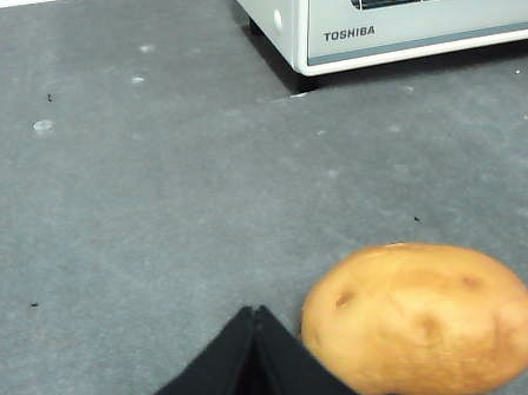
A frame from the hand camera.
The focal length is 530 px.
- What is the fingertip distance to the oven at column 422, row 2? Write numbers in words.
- thirty-six centimetres
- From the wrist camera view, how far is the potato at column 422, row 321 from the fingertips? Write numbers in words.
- ten centimetres
